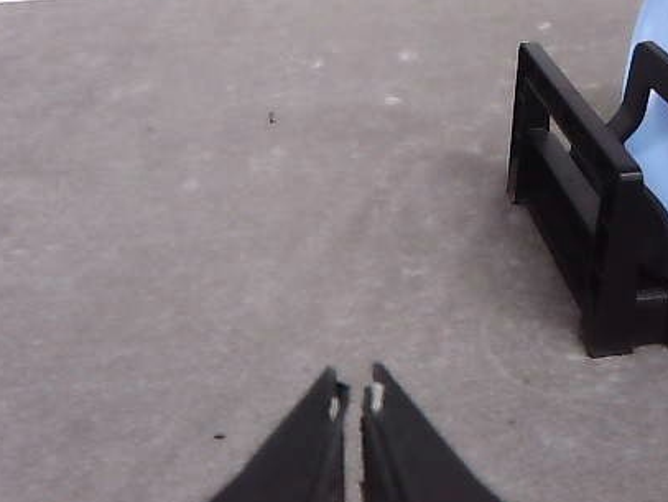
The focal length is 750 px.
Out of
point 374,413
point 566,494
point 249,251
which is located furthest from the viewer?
point 249,251

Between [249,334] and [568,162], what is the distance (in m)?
0.154

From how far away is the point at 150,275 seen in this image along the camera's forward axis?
0.342 metres

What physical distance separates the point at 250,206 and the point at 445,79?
7.27 inches

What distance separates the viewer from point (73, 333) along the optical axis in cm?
31.5

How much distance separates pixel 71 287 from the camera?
0.341 meters

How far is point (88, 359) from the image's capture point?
301mm

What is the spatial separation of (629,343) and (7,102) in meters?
0.428

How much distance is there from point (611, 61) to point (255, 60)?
0.250 metres

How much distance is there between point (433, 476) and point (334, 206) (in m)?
0.292

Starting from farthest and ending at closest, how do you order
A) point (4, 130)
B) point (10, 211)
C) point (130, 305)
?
point (4, 130) → point (10, 211) → point (130, 305)

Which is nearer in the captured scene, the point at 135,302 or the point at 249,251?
the point at 135,302

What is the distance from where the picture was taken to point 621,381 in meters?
0.271

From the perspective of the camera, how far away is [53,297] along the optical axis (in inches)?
13.22

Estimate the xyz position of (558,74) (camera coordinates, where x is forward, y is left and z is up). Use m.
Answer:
(0.306, -0.094, 0.073)

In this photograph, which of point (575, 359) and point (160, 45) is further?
point (160, 45)

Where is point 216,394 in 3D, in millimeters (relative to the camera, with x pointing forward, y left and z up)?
(281, 43, -53)

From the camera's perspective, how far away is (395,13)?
1.984 feet

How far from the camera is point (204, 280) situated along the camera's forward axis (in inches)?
13.27

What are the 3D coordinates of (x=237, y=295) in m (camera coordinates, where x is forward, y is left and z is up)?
(0.326, 0.042, -0.019)

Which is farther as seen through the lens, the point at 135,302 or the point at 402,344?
the point at 135,302

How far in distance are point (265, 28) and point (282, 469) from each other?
0.547 m

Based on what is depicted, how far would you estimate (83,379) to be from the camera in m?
0.293
